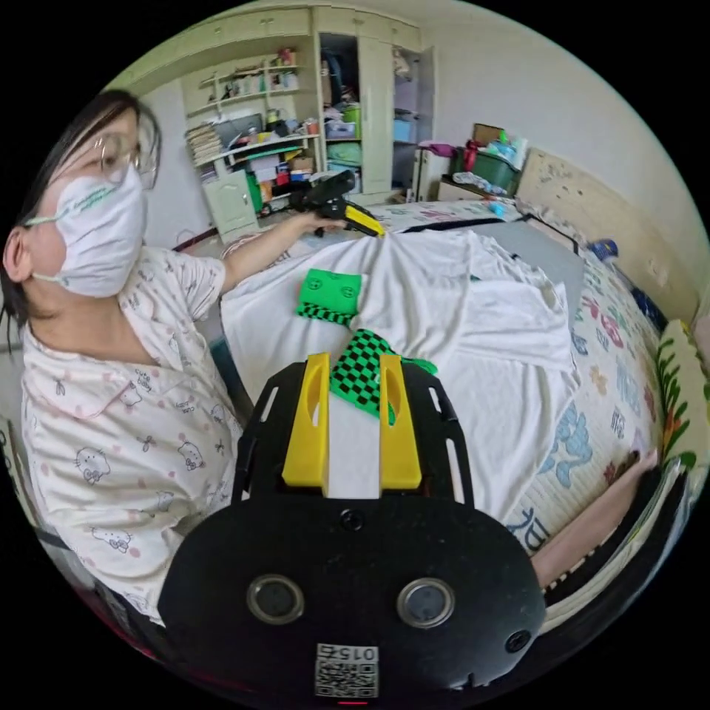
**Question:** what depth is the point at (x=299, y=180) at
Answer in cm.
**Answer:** 189.0 centimetres

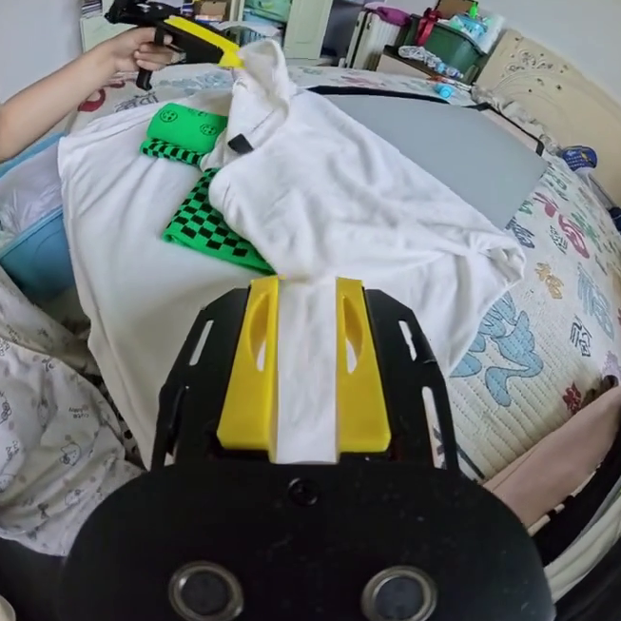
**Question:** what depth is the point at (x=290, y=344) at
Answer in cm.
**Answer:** 21.2 centimetres

